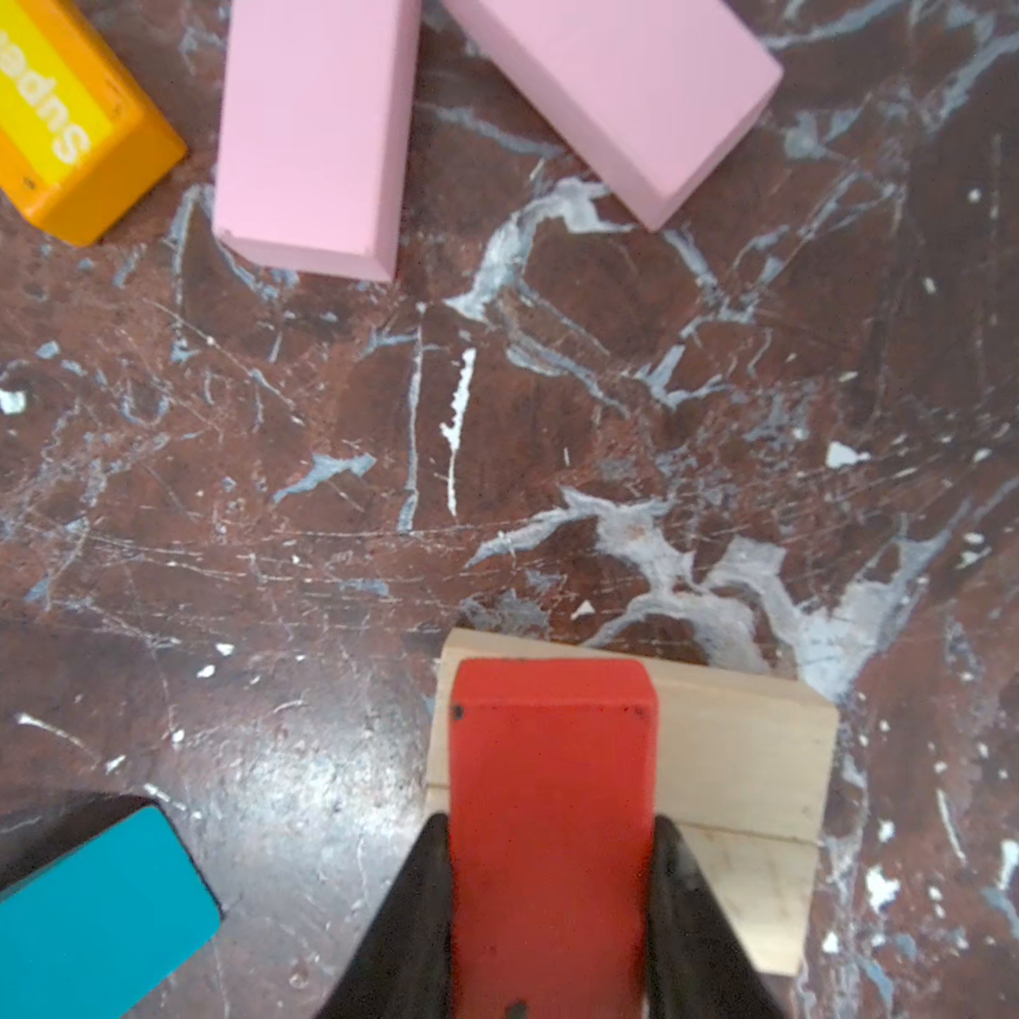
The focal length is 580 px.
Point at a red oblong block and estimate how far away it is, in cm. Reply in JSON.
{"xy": [554, 727], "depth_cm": 8.2}
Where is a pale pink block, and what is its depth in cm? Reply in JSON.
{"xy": [650, 79], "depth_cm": 10.1}
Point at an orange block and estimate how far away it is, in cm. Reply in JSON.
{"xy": [16, 69], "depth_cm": 10.1}
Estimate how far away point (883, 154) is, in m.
0.116
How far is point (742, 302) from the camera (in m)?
0.118
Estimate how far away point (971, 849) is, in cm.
12.4
